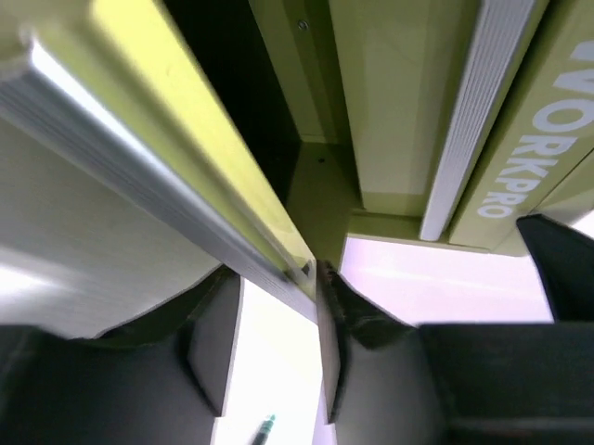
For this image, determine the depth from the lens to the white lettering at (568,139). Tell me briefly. The depth of the white lettering at (568,139) is 12.8cm.
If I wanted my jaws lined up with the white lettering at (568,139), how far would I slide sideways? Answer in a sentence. The left/right displacement of the white lettering at (568,139) relative to the tool tip is 10.4cm right.
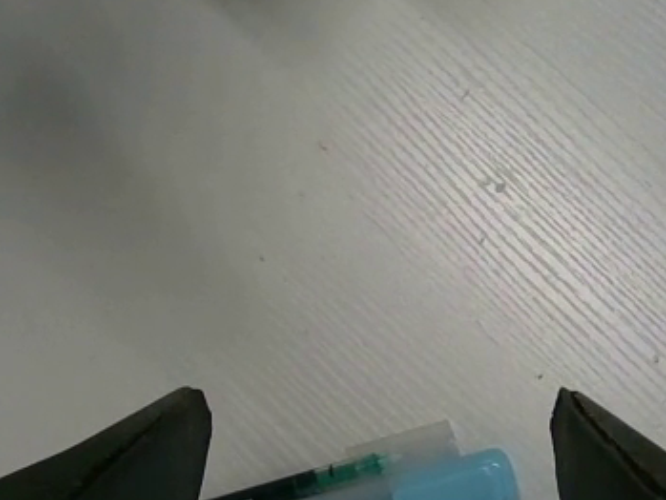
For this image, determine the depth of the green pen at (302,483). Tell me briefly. The depth of the green pen at (302,483) is 29.5cm.
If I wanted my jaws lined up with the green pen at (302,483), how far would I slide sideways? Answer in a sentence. The left/right displacement of the green pen at (302,483) relative to the tool tip is 3.7cm left.
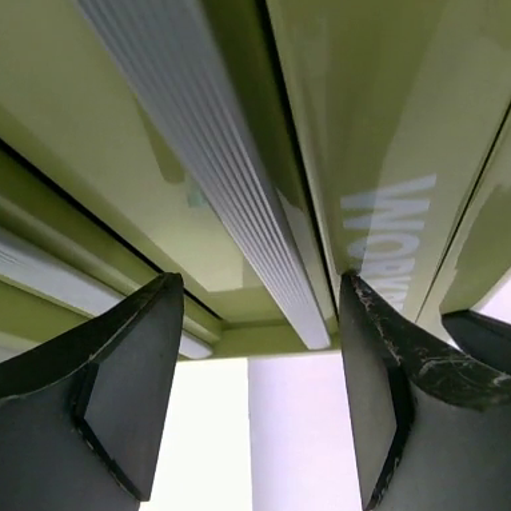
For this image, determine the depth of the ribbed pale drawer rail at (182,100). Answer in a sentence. The depth of the ribbed pale drawer rail at (182,100) is 7.1cm.
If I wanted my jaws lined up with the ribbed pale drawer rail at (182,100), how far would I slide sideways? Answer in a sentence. The left/right displacement of the ribbed pale drawer rail at (182,100) relative to the tool tip is 0.7cm left.
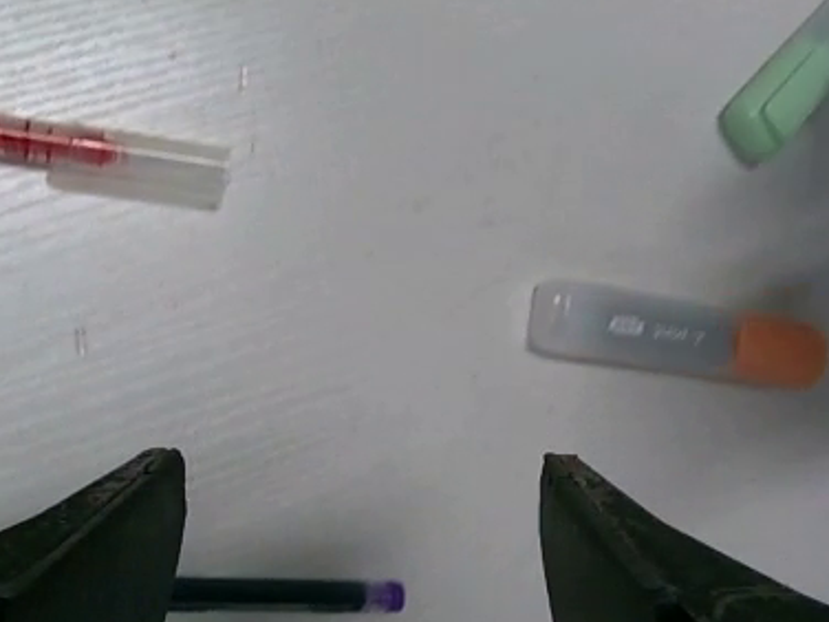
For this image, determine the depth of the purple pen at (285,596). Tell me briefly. The depth of the purple pen at (285,596) is 24.1cm.
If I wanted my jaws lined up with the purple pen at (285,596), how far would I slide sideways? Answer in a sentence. The left/right displacement of the purple pen at (285,596) relative to the tool tip is 2.4cm left.
